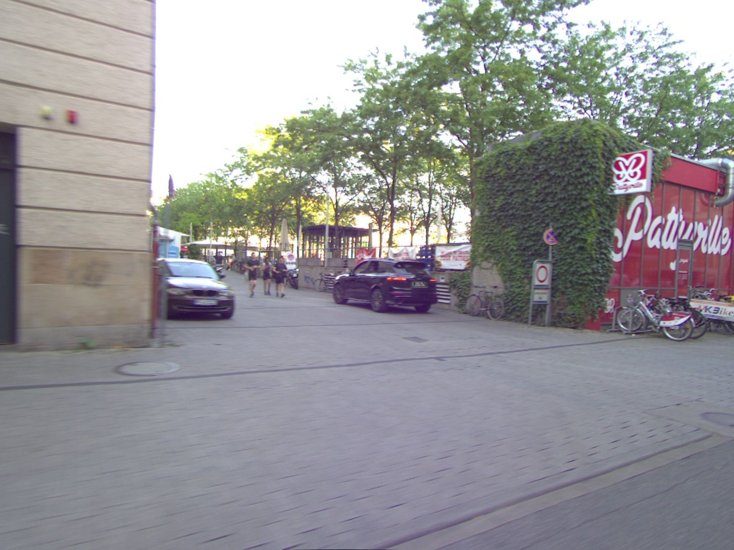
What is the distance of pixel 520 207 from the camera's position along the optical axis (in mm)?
13663

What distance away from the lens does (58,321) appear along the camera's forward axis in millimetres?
6398

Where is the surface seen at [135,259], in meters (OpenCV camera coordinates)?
(-3.66, -0.23, 6.98)

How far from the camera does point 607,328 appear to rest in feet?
40.7

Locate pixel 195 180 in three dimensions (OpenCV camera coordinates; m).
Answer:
(-23.77, -12.54, 61.56)

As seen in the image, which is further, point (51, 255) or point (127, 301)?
point (127, 301)

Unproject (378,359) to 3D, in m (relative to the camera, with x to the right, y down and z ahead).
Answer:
(0.18, 1.32, 7.30)

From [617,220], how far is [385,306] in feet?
24.4

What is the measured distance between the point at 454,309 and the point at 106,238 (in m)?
11.6

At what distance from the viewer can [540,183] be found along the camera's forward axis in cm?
1292

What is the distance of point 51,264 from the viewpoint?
20.8ft

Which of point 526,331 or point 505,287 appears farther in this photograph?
point 505,287

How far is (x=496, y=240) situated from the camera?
14453mm

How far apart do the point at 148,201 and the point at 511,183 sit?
10348 millimetres

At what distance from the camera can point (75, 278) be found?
653 cm

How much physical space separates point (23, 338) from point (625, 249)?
14.5 m

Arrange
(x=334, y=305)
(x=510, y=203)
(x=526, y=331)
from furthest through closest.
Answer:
(x=334, y=305), (x=510, y=203), (x=526, y=331)

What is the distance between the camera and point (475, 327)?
39.1 feet

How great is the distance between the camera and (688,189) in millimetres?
15435

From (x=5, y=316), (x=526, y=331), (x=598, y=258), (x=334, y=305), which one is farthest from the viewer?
(x=334, y=305)

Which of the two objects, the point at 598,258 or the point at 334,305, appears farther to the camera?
the point at 334,305

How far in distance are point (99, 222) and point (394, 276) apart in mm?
8884

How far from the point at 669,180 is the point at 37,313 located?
658 inches
